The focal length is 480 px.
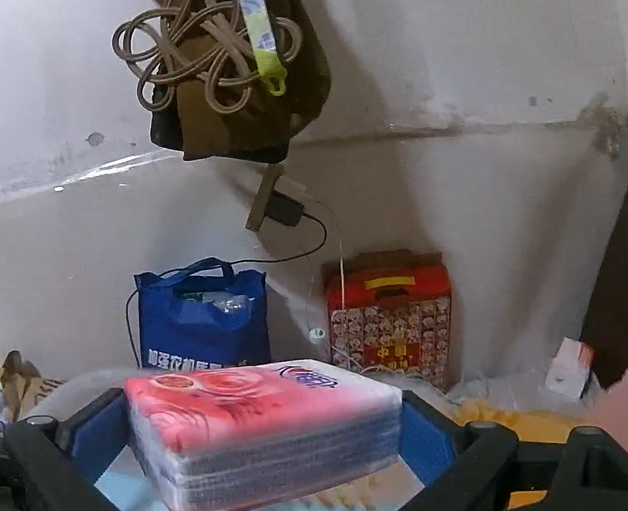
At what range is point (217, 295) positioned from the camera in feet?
2.952

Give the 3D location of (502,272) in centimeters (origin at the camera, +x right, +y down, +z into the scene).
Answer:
(42.9, 3.4, 104.9)

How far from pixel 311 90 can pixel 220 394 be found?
64.1cm

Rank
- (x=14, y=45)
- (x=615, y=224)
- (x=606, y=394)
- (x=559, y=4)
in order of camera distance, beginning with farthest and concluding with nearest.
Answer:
(x=615, y=224) > (x=559, y=4) > (x=14, y=45) > (x=606, y=394)

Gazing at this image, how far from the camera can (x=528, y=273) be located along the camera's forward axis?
41.60 inches

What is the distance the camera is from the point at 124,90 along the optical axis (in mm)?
868

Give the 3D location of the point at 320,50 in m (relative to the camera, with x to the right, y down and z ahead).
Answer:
(0.015, -0.320, 0.716)

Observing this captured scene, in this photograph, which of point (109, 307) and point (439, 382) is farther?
point (439, 382)

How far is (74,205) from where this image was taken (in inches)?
35.81

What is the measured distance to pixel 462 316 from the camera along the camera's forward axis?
3.517ft

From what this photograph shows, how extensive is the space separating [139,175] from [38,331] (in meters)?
0.441

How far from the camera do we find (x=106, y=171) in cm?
90.2

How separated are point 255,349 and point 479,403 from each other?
1.687 feet

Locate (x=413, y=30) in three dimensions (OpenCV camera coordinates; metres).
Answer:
(0.209, -0.453, 0.900)

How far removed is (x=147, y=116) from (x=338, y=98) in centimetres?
37.5

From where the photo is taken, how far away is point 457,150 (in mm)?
969

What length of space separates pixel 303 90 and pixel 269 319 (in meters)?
0.512

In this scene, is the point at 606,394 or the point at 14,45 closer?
the point at 606,394

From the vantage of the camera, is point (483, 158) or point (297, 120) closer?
point (297, 120)

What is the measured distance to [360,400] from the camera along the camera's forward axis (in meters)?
0.121

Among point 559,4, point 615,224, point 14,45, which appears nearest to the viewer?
point 14,45

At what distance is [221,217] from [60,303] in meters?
0.410

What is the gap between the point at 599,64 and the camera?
943 millimetres
